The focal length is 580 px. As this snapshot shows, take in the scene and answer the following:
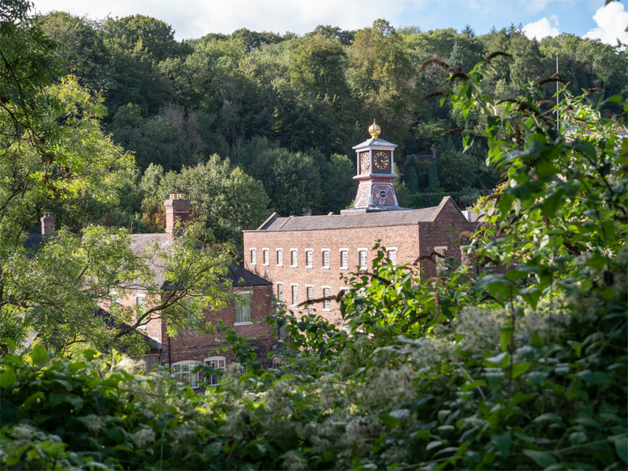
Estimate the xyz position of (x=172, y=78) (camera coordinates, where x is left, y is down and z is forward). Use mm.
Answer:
(16588, -18334, 68188)

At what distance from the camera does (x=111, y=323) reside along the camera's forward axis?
2627 cm

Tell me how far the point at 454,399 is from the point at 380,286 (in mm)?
2708

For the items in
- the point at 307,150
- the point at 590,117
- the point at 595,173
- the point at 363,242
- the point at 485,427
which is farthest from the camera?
the point at 307,150

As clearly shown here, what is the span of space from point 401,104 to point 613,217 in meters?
77.0

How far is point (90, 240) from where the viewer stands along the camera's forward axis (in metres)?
18.4

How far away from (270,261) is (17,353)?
28632mm

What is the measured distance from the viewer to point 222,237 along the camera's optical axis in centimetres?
4812

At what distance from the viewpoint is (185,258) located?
69.4ft

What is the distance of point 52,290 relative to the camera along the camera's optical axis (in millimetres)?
16109

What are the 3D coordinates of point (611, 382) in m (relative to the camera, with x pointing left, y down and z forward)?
(-1.05, 0.52, 2.07)

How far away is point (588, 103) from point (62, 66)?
344 inches

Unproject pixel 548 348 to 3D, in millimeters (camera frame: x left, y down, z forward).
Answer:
(-846, 410, 2104)

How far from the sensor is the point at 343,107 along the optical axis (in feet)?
247

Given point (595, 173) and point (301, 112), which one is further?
point (301, 112)

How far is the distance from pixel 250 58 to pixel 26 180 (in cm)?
6283

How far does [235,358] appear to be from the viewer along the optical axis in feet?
16.3

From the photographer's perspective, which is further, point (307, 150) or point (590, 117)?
point (307, 150)

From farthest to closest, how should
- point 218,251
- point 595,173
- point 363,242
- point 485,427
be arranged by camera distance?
point 363,242, point 218,251, point 595,173, point 485,427

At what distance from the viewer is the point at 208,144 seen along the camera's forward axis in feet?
206

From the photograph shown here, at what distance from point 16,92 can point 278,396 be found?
7.56 m

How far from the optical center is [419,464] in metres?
2.16
